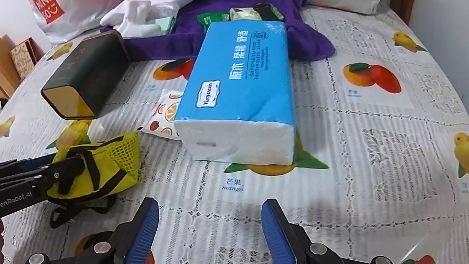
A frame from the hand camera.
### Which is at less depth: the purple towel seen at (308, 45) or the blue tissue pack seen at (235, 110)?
blue tissue pack

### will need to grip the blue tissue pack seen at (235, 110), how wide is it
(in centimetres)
8.2

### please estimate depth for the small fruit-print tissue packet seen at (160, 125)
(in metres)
0.238

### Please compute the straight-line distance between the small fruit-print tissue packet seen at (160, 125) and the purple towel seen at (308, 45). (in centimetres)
20.1

